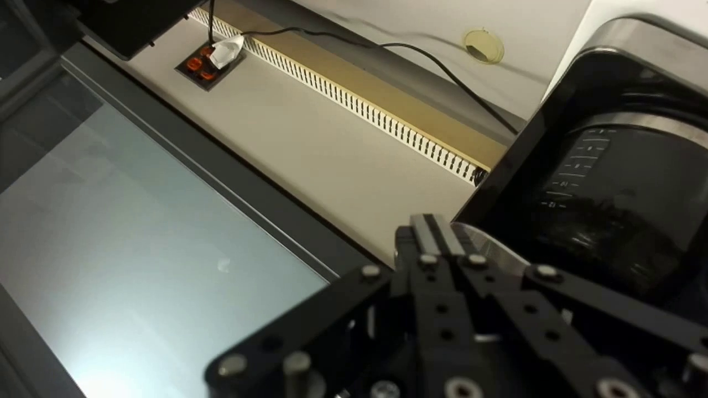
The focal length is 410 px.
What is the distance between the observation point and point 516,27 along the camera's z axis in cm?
61.5

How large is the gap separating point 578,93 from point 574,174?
0.089m

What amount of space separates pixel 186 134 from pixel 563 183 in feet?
2.268

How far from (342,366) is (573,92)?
337 millimetres

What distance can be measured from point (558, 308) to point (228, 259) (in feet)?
2.441

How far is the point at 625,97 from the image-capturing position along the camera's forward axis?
32.7 cm

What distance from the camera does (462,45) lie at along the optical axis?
28.19 inches

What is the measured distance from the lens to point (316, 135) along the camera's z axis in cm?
76.6

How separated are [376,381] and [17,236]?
1089 mm

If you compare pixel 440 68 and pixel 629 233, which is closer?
pixel 629 233

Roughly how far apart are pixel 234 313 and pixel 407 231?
654 mm

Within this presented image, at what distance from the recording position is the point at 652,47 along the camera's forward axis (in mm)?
311

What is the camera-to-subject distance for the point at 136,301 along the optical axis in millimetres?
778

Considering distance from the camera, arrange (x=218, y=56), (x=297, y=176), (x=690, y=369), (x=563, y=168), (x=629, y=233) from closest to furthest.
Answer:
(x=690, y=369) < (x=629, y=233) < (x=563, y=168) < (x=297, y=176) < (x=218, y=56)

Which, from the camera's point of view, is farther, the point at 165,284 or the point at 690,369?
the point at 165,284

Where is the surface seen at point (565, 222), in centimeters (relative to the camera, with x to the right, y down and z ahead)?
(15.1, 1.6, 29.3)

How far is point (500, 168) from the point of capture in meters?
0.333

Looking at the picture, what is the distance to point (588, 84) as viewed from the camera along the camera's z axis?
1.134ft

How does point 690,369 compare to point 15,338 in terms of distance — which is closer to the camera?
point 690,369

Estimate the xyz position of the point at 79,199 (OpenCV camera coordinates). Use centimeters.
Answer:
(-61.4, -0.3, 90.3)

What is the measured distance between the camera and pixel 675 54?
305mm

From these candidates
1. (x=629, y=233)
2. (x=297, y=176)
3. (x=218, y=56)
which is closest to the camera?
(x=629, y=233)

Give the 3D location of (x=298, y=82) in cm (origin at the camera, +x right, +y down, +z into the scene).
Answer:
(-11.8, -24.2, 82.9)
